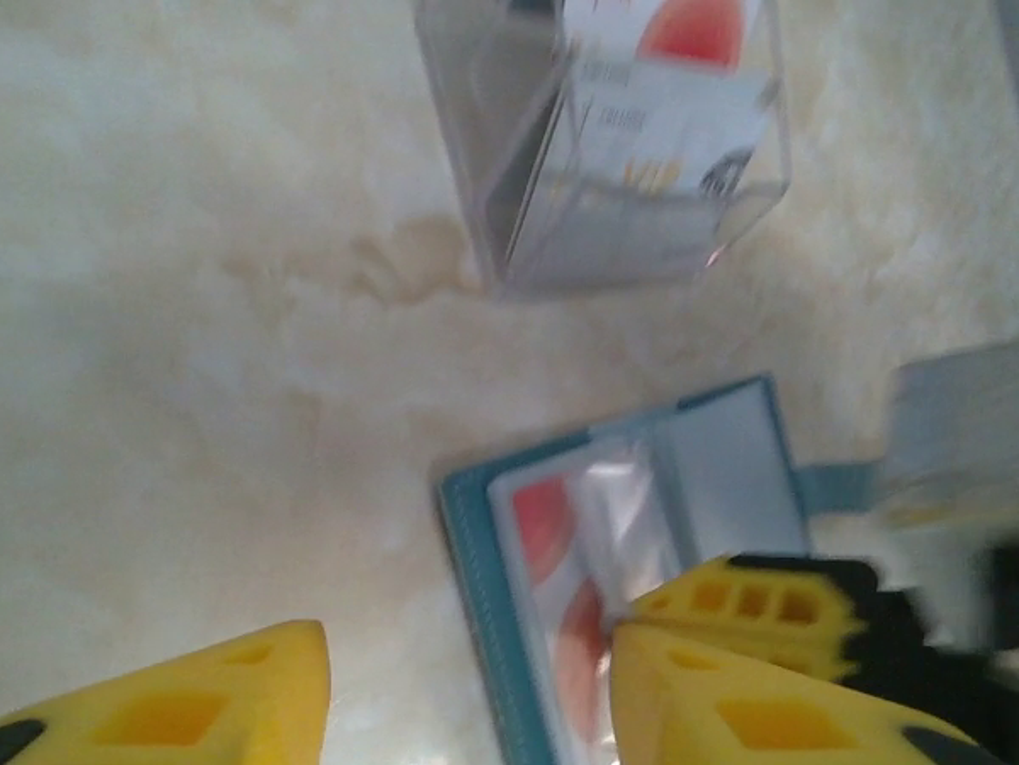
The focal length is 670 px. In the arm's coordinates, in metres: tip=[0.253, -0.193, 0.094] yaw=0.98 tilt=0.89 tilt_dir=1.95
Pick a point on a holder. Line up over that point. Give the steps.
Holder: at (612, 153)
Going straight down, the gripper lands at: (278, 623)
Error right in the picture: about 0.072 m
Error up in the picture: about 0.129 m
Picture right, in the arm's axes = (cos(yaw), sin(yaw)) = (cos(0.98), sin(0.98)) = (0.557, 0.830)
Picture up, in the arm's axes = (-sin(yaw), cos(yaw)) = (-0.830, 0.557)
Move = error right * picture right + error up * picture up = 0.072 * (0.557, 0.830) + 0.129 * (-0.830, 0.557) = (-0.067, 0.132) m
New position = tip + move = (0.253, -0.193) + (-0.067, 0.132) = (0.186, -0.061) m
Length of the move = sqrt((-0.067)^2 + 0.132^2) = 0.148 m
Lined up before the move (within 0.02 m)? 0.148 >= 0.02, so no
